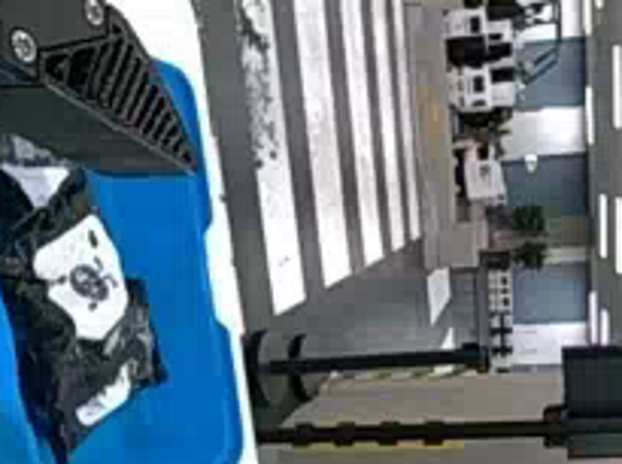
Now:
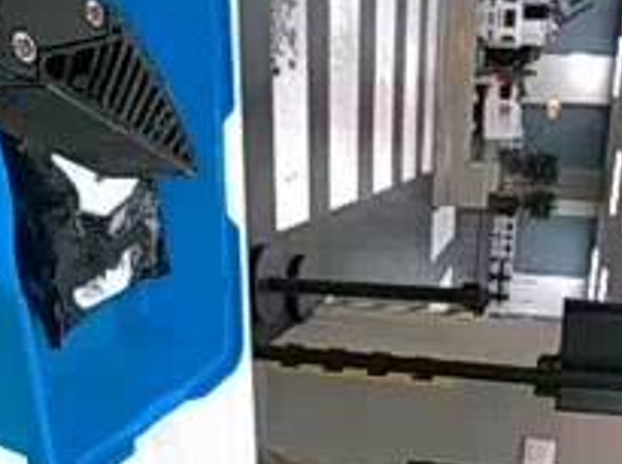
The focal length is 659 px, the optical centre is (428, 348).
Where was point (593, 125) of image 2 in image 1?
[573, 173]
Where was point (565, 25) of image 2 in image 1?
[532, 84]
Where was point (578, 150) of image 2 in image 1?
[561, 198]
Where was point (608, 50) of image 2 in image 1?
[577, 101]
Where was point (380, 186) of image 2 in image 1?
[372, 258]
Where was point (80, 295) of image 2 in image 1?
[83, 414]
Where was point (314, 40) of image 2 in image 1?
[291, 131]
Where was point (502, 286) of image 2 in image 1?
[505, 339]
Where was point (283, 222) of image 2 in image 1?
[280, 305]
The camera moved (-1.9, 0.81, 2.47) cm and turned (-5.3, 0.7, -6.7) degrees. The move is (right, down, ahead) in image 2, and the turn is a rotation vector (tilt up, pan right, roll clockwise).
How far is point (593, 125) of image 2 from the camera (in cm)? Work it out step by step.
In image 1: (573, 173)
Lens distortion: small
With the camera's turn undone = (573, 173) rotated by (5.3, -0.7, 6.7) degrees = (592, 125)
Disparity in x = 592 - 593 = -1 px, too small to triangulate
Estimated depth: about 767.7 cm
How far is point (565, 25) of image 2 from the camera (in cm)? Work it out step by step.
In image 1: (532, 84)
Lens distortion: small
With the camera's turn undone = (532, 84) rotated by (5.3, -0.7, 6.7) degrees = (563, 25)
Disparity in x = 563 - 565 = -2 px, too small to triangulate
Estimated depth: about 756.0 cm
